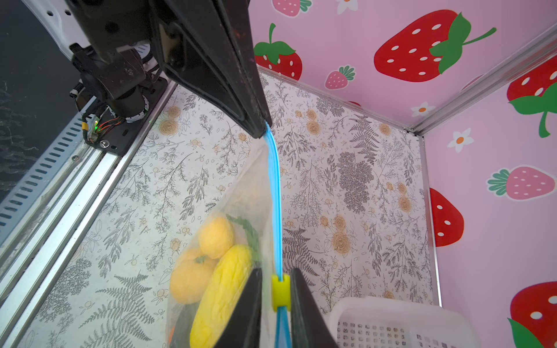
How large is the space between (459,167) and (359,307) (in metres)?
0.467

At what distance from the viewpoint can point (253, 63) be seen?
0.344ft

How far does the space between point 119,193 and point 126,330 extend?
210 millimetres

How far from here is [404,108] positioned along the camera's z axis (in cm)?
62.7

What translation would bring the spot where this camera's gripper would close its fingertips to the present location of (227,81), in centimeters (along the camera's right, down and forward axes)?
(-2.4, -9.3, 0.7)

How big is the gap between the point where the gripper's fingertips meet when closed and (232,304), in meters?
0.118

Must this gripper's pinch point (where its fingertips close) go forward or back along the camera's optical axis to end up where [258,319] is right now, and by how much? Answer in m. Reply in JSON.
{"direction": "back", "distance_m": 0.021}

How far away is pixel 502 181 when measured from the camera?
422mm

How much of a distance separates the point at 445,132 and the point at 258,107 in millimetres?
702

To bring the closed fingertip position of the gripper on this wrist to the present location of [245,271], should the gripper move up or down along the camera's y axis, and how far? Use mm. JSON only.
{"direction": "down", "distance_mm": 47}

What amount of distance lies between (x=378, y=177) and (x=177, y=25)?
1.800ft

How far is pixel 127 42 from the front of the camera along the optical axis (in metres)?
0.110

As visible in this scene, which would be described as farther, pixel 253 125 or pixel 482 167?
pixel 482 167

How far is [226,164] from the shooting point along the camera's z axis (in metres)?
0.436

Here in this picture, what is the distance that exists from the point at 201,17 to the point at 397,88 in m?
0.648

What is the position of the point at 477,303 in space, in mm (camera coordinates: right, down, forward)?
(414, 259, 400)

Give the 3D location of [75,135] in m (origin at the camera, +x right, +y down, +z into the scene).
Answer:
(-0.389, -0.061, 0.380)

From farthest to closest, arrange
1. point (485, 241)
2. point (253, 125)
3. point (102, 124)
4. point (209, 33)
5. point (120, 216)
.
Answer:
point (485, 241) > point (102, 124) > point (120, 216) > point (253, 125) > point (209, 33)

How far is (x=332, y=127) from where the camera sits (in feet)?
1.806

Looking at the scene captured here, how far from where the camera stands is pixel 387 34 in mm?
467

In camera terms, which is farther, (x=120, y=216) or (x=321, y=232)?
(x=321, y=232)

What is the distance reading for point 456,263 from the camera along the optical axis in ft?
1.493

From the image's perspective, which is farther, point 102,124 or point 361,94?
point 361,94

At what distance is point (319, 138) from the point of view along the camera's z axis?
52.6 centimetres

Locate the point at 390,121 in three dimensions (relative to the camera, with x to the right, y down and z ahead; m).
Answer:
(0.404, -0.157, 0.683)

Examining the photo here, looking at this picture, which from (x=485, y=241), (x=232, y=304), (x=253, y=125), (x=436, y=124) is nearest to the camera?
(x=253, y=125)

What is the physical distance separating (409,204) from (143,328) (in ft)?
2.035
